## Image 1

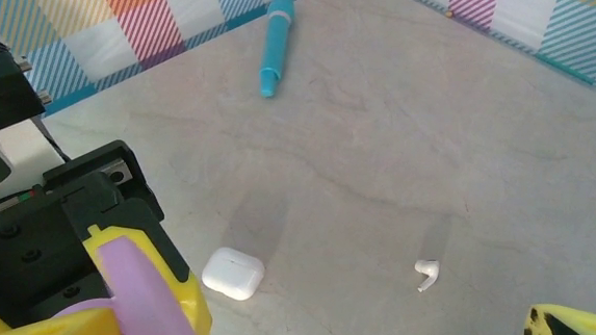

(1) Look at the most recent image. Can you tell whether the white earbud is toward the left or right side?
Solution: right
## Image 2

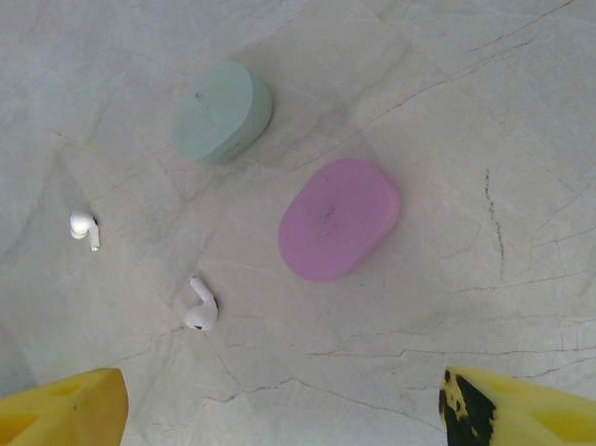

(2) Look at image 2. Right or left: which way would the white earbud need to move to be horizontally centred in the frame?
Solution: right
